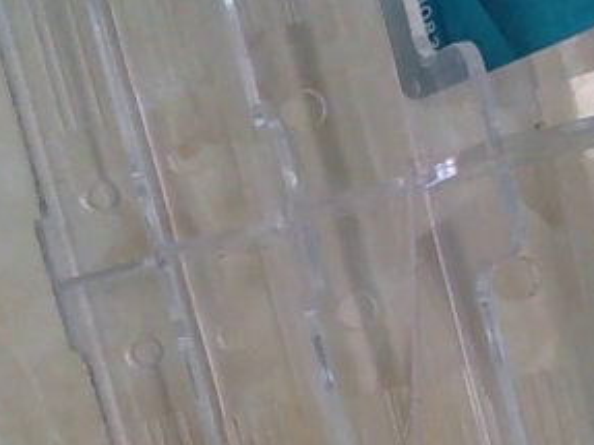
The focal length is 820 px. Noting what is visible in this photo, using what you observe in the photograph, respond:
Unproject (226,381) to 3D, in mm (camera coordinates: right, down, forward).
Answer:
(-16, 37, 190)

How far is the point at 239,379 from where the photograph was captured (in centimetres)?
19.0

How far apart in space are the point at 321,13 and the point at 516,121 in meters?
0.05

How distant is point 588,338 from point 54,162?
132 mm

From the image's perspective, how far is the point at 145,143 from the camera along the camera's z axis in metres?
0.19

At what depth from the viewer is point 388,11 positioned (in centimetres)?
11.9

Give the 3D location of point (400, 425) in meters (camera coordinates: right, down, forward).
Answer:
(0.025, 0.048, 0.189)

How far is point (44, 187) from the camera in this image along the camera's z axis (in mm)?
193

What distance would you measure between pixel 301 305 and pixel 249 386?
22 millimetres

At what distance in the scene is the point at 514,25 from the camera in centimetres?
10.4

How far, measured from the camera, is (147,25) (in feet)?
0.64

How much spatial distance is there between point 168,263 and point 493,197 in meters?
0.08

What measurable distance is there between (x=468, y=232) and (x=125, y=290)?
3.19 inches

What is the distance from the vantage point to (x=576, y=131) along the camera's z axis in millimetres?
192

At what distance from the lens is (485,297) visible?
7.62 inches

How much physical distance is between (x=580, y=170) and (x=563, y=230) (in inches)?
0.59

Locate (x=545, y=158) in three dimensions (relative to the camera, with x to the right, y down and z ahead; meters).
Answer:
(0.060, -0.016, 0.193)

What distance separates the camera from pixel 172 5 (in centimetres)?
19.5
